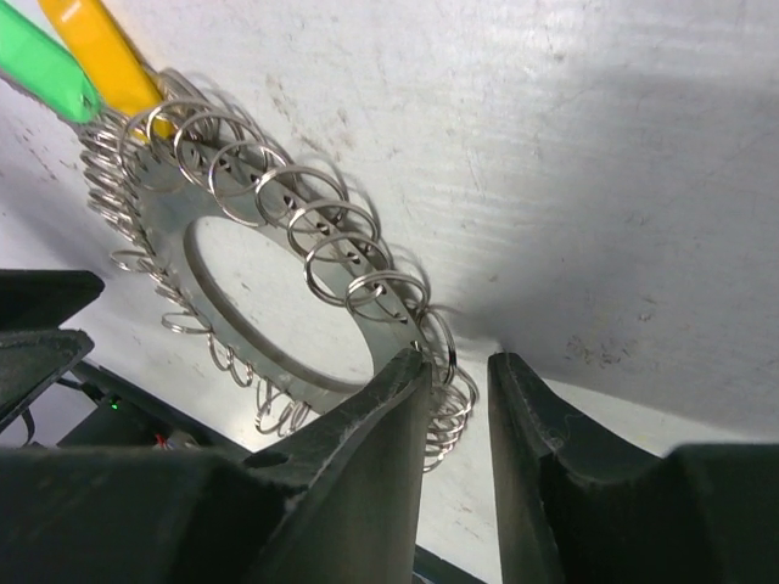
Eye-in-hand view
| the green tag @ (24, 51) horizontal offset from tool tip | left by 0.13 m |
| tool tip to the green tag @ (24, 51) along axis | 0.08 m |
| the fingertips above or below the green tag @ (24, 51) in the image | below |
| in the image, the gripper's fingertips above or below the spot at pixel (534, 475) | above |
